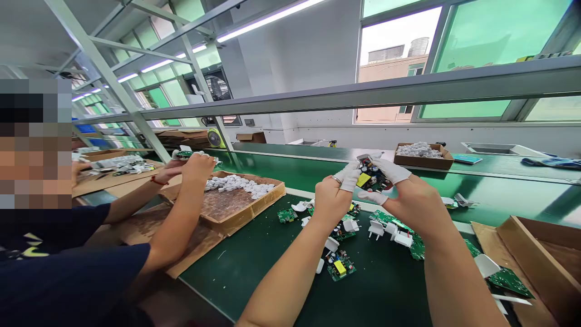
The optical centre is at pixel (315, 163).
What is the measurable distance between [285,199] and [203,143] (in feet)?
5.375

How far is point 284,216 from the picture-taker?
1.394 feet

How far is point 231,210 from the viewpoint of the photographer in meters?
0.486

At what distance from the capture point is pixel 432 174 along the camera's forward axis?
0.771m

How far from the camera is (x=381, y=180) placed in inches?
7.93

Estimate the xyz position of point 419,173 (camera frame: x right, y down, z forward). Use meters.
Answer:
(0.584, 0.071, 0.798)

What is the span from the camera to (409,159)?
80.3 centimetres

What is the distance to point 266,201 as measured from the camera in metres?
0.471

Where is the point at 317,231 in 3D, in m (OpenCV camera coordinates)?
(0.002, 0.118, 0.186)

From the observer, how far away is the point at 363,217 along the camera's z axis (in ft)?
1.342

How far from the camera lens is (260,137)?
113.78 inches

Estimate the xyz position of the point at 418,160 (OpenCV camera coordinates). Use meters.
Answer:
(0.564, -0.023, 0.777)

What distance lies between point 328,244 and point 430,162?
29.90 inches

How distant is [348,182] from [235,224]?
38.3cm

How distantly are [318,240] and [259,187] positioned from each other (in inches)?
18.20

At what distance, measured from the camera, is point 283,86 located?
196.4 centimetres
